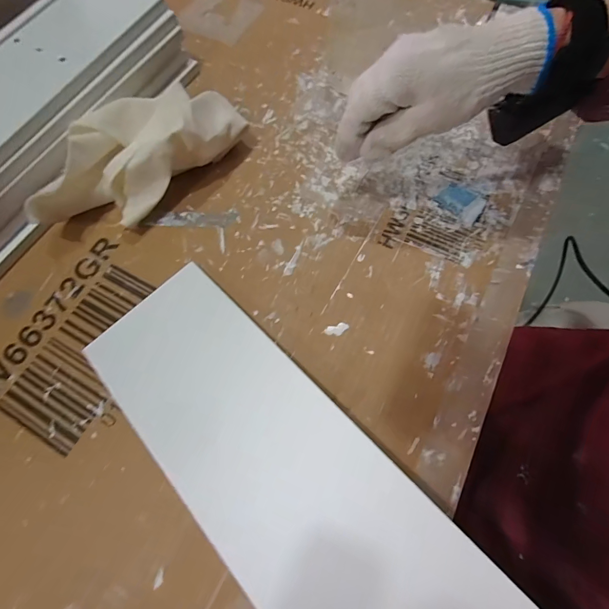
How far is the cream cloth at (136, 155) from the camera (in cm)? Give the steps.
Edges: (38, 223), (207, 91)
Real span ≈ 21.2 cm
Span in pixels = √((207 − 38)² + (223 − 91)²) = 214 px
Focal length ≈ 340 px
Depth = focal length × real span / span in pixels = 340 × 21.2 / 214 = 33.7 cm
